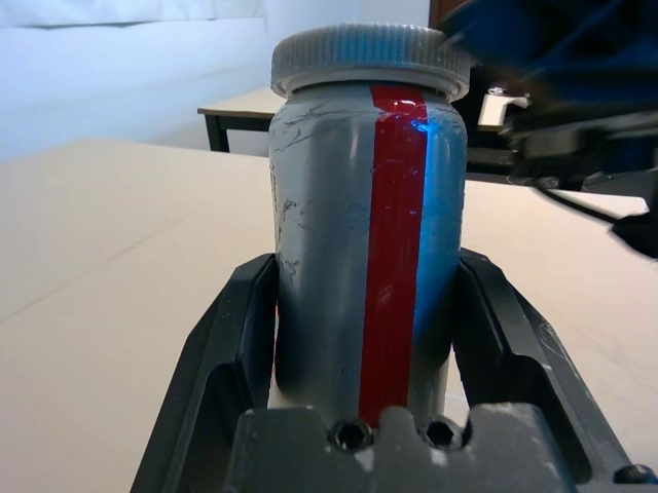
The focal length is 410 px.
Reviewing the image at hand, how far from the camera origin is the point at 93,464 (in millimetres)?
253

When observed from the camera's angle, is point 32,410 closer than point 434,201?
No

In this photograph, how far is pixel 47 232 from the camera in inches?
20.88

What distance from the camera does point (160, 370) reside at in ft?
1.06

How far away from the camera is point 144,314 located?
0.38 m

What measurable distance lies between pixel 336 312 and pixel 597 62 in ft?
0.28

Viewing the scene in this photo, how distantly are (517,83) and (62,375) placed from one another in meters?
0.37

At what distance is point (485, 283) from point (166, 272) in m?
0.42

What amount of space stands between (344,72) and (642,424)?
0.33 meters

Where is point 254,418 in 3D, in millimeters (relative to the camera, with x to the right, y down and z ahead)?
(-12, 26, 62)

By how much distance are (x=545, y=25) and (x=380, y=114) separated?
0.145ft

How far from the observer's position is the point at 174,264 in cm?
46.4

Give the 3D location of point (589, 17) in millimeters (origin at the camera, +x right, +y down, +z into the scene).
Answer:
(58, -52, 91)

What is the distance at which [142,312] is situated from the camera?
0.39 metres

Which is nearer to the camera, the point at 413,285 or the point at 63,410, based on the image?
the point at 413,285

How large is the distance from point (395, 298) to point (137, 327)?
1.120 feet

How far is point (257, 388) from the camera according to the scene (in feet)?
0.29

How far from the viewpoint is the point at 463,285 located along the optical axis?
3.94 inches

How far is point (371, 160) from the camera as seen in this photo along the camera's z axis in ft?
0.29

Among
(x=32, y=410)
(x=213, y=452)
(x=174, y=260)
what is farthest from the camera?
(x=174, y=260)

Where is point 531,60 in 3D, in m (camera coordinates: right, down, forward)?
(0.046, -0.045, 0.095)

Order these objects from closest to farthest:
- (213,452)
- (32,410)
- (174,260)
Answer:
(213,452) < (32,410) < (174,260)

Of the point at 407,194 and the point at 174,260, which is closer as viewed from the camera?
the point at 407,194
